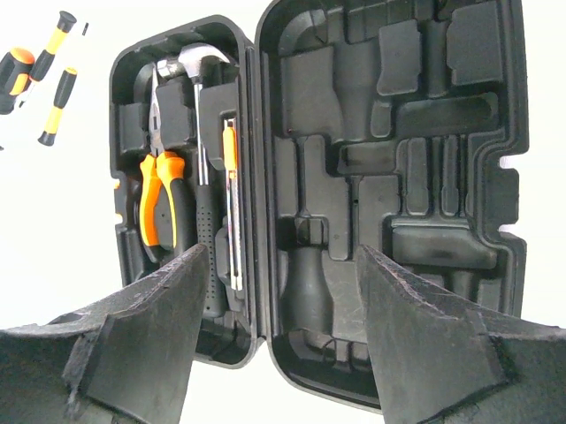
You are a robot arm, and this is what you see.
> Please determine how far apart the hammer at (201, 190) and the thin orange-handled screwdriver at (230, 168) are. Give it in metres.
About 0.04 metres.
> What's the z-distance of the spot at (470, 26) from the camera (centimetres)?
I'd estimate 17 centimetres.
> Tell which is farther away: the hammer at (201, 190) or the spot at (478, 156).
The hammer at (201, 190).
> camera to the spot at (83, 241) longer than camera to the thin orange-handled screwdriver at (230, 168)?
Yes.
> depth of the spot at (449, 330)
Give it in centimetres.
That's 7 centimetres.
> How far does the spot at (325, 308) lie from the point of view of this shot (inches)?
It's 9 inches away.
